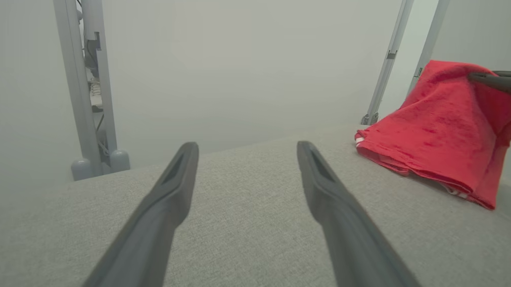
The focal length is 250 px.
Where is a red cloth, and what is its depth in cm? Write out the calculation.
Location: (441, 139)
Endpoints: (423, 176), (467, 64)
Span in pixels = √((467 - 423)² + (176 - 64)²) = 120 px
Physical span ≈ 17.8 cm
Distance from the camera = focal length × physical span / span in pixels = 250 × 17.8 / 120 = 37.1 cm
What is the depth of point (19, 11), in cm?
38.4
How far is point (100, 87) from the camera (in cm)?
50.4
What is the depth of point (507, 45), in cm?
65.8
